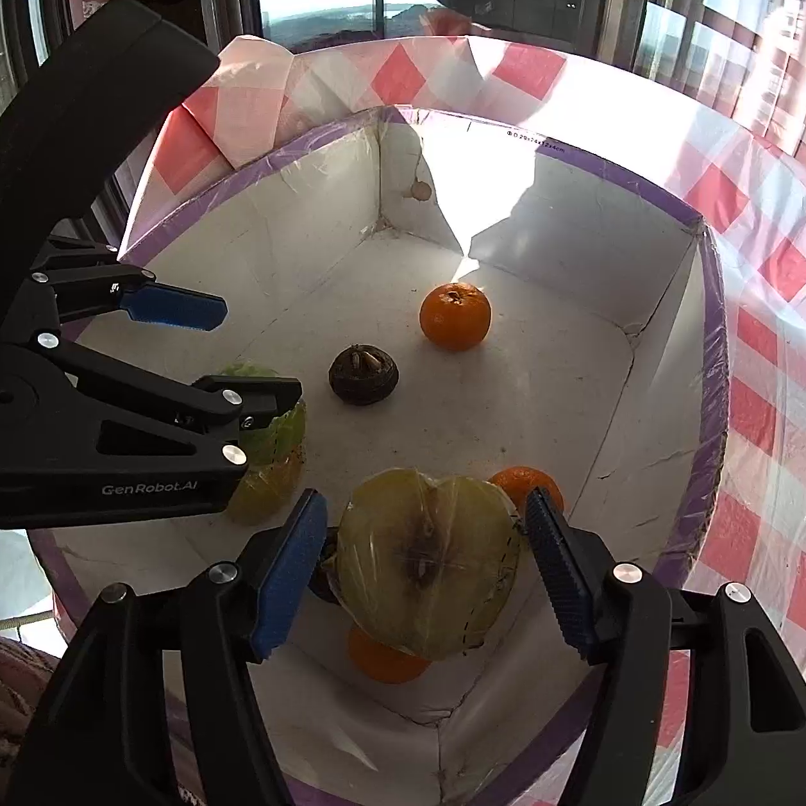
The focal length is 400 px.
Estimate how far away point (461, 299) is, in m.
0.237
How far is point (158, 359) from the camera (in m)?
0.195
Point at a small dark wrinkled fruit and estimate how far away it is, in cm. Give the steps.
Location: (362, 373)
Edges: (340, 398), (385, 352)
Apparent span = sqrt((385 - 340)**2 + (398 - 352)**2) = 64 px
Real span ~ 3.8 cm
Depth = focal length * real span / apparent span = 400 * 3.8 / 64 = 23.8 cm
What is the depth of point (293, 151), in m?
0.204
